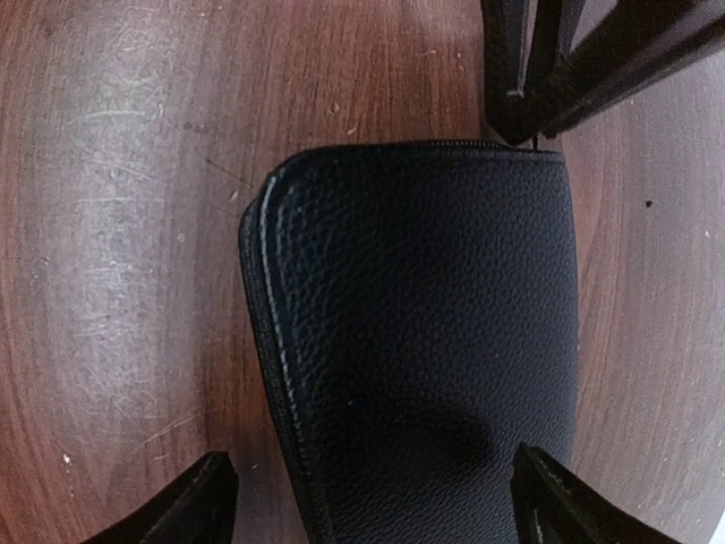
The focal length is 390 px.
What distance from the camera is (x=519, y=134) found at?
99 millimetres

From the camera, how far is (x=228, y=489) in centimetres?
8.8

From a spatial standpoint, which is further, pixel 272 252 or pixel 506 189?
pixel 506 189

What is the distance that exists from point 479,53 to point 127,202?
13.3 centimetres

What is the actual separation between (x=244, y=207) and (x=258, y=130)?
0.078 ft

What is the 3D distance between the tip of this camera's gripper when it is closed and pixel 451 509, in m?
0.03

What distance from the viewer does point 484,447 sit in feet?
0.32

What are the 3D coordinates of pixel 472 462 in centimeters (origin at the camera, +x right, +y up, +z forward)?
(2.9, -5.4, 9.6)

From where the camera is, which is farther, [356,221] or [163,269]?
[163,269]

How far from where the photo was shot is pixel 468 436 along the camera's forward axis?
3.73 inches

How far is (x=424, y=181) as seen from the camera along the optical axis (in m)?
0.09

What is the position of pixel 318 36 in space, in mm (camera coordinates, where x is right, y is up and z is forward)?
(-16, 76, 109)

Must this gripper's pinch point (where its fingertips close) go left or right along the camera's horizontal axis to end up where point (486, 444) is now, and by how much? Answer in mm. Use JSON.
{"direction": "right", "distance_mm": 32}

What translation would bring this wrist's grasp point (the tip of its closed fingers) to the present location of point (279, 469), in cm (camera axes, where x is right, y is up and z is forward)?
(-3.1, -1.2, 2.2)

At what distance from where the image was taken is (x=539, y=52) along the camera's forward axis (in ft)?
0.34

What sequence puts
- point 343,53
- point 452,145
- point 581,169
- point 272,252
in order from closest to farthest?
point 272,252
point 452,145
point 343,53
point 581,169

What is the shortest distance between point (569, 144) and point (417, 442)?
0.13m

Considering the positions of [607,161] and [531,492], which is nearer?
[531,492]

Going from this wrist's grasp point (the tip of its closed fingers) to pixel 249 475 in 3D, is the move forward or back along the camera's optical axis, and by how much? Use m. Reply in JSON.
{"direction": "forward", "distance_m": 0.019}

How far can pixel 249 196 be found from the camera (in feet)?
0.35

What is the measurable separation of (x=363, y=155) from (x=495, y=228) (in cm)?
4.2

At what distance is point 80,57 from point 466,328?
14.4cm

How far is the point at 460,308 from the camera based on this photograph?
9.3cm

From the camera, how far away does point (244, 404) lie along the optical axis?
0.360 feet

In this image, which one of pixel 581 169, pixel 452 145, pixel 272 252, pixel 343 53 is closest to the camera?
pixel 272 252

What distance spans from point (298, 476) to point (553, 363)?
82mm

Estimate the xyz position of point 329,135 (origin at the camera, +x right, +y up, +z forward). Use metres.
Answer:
(-0.012, 0.041, 0.113)
